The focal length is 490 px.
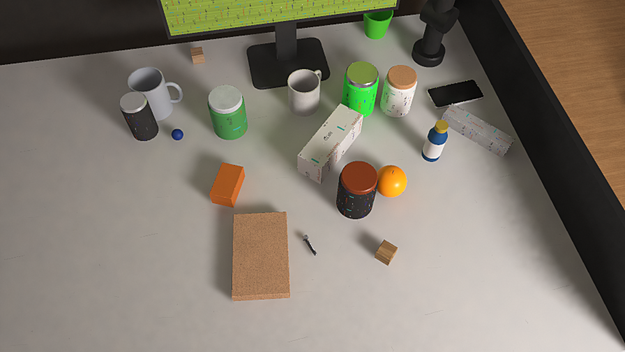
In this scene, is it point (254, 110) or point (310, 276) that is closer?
point (310, 276)

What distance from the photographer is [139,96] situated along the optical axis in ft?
3.836

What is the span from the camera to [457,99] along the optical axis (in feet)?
4.364

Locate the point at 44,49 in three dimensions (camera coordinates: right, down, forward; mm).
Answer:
(-859, -404, 1570)

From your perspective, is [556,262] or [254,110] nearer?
[556,262]

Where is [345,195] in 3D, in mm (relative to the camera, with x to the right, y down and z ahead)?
(72, 42, 1061)

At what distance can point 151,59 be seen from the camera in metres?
1.400

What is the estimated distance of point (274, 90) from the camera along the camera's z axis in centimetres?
134.7

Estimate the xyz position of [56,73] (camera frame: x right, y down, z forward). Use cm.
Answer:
(-71.6, -28.5, 136.6)

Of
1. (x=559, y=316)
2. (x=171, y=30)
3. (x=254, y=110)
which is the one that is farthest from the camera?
(x=254, y=110)

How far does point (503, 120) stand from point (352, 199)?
0.529 meters

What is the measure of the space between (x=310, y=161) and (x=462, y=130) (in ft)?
1.382

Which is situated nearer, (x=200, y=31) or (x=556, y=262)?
(x=556, y=262)

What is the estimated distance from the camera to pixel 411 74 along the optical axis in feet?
4.003

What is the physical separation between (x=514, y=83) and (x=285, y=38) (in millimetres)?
611

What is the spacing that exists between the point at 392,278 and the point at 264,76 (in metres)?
0.656

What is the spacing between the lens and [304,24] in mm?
1691

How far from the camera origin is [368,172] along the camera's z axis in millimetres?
1059

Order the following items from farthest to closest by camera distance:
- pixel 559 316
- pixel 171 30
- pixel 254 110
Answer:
pixel 254 110 > pixel 171 30 > pixel 559 316

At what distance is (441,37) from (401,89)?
24.2 centimetres

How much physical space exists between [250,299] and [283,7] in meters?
0.712

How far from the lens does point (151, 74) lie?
125.4 cm

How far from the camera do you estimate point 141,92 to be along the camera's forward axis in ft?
3.901
